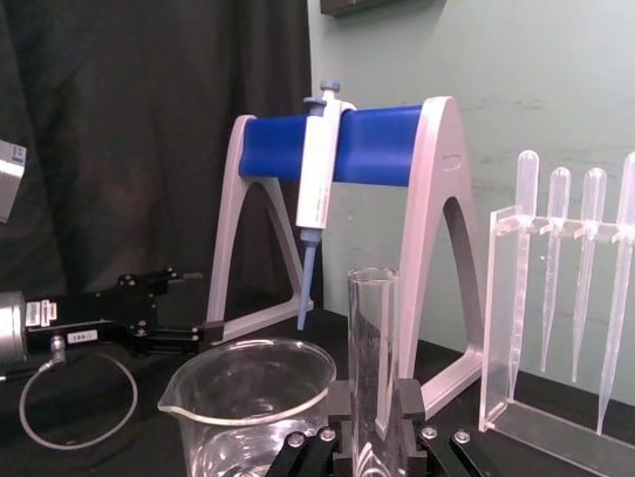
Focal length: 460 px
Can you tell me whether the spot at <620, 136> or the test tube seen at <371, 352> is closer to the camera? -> test tube seen at <371, 352>
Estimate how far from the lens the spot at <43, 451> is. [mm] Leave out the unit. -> 395
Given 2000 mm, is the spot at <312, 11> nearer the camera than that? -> yes
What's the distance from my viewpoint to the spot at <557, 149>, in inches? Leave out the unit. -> 26.7
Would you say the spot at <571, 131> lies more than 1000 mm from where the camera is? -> no
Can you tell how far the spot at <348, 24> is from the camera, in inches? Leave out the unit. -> 34.8
